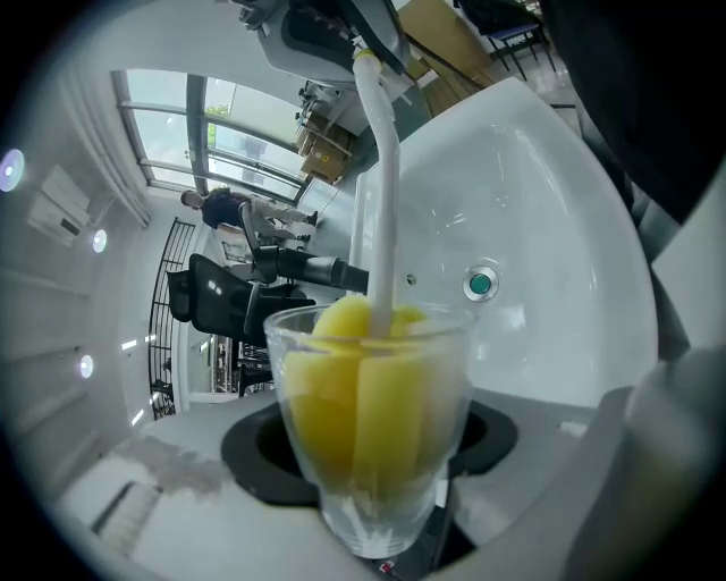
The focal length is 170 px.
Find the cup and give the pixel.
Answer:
(450, 364)

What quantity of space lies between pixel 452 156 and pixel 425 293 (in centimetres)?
24.4

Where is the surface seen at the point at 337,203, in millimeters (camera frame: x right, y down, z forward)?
(-368, -1098, 1860)

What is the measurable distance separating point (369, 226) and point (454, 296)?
21.5 centimetres

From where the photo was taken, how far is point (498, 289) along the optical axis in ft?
0.755

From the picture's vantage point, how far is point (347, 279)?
25.2 cm

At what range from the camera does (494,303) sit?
0.230 meters

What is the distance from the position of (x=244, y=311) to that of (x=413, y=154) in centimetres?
100.6

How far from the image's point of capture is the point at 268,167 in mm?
2583

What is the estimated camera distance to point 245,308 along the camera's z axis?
0.805 meters

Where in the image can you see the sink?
(545, 204)

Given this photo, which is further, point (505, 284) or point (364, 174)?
point (364, 174)

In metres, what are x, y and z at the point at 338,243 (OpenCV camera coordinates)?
(-0.300, -0.530, 1.655)

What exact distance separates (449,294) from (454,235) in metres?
0.103

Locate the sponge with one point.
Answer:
[334,414]

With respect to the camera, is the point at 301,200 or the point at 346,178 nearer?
the point at 346,178

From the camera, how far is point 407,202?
0.280m

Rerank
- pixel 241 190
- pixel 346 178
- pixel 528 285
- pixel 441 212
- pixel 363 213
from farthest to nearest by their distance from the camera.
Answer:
pixel 241 190 → pixel 346 178 → pixel 363 213 → pixel 441 212 → pixel 528 285

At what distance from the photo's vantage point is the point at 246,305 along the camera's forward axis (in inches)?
31.53

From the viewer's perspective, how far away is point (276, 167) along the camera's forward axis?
2653 mm
